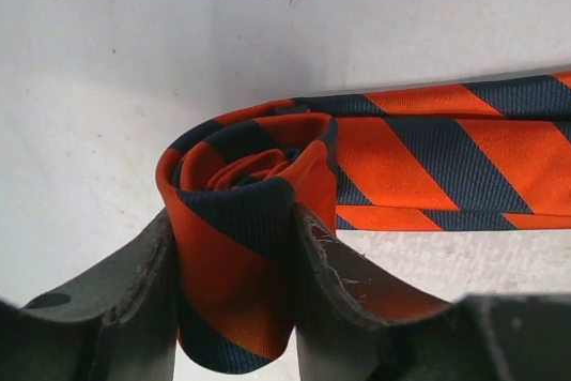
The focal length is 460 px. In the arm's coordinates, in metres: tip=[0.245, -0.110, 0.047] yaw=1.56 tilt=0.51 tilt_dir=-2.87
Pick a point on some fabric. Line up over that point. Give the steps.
Fabric: pixel (559, 151)
Spot straight below the gripper: (239, 212)
Error right in the picture ≈ 0.107 m
Error up in the picture ≈ 0.016 m
Picture right, in the arm's axes = (cos(yaw), sin(yaw)) = (cos(1.56), sin(1.56)) = (0.011, 1.000)
Picture up, in the arm's axes = (-sin(yaw), cos(yaw)) = (-1.000, 0.011)
Move = error right × picture right + error up × picture up = 0.107 × (0.011, 1.000) + 0.016 × (-1.000, 0.011) = (-0.015, 0.107) m
Target = tip + move = (0.245, -0.110) + (-0.015, 0.107) = (0.230, -0.003) m
Length of the move = √((-0.015)² + 0.107²) = 0.108 m
Lined up before the move (within 0.02 m)? 0.108 ≥ 0.02, so no
